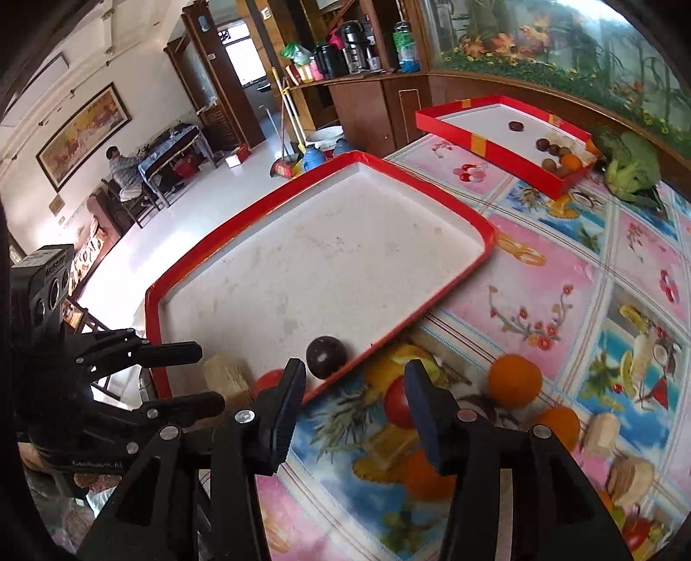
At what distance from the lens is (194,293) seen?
0.814 ft

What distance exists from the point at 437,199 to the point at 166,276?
292 mm

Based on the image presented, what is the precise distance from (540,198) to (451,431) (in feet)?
0.949

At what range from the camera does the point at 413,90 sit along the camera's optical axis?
3.389 feet

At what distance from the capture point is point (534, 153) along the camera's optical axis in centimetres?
27.4

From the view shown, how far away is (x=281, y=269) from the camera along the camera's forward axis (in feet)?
0.786

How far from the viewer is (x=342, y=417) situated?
0.533 ft

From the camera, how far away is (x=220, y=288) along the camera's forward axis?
244 mm

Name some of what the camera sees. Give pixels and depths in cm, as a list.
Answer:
- round red tomato [395,403]: 13.9 cm
- flowered oilcloth tabletop [539,276]: 18.3 cm
- large red-rimmed white tray [436,297]: 16.6 cm

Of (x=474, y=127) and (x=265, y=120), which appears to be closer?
(x=474, y=127)

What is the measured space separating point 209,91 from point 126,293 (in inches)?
121.58

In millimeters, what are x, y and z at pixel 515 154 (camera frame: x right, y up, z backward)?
(194, 169, -239)

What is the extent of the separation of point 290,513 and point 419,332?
15.6cm

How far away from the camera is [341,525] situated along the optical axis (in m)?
0.118

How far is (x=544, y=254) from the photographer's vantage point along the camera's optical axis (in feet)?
0.632

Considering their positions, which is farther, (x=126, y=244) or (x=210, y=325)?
(x=126, y=244)

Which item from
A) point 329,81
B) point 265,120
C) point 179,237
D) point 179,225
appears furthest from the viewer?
point 265,120

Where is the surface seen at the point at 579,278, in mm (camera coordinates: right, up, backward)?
(198, 16, -169)
